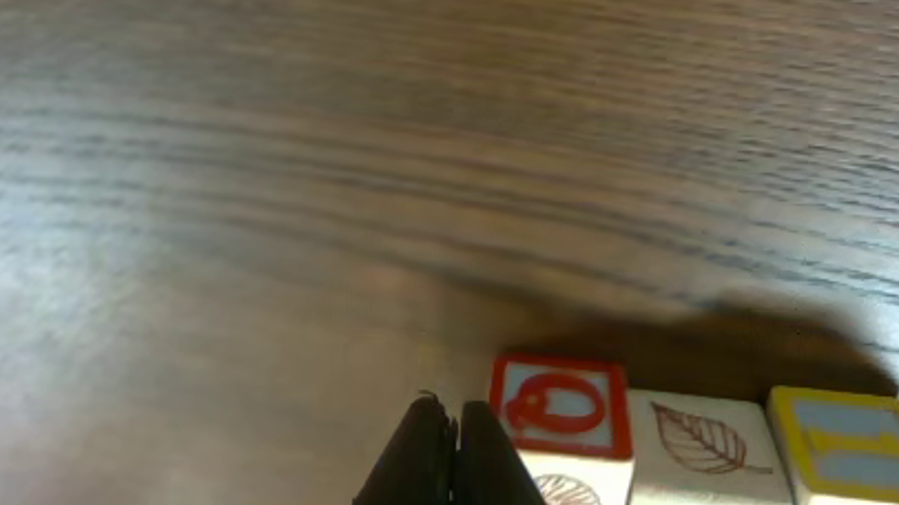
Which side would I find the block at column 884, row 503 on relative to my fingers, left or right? right
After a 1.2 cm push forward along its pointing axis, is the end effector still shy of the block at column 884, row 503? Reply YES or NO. YES
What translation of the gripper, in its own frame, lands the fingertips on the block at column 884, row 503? right 8.1 cm; down 4.0 cm; forward 2.4 cm
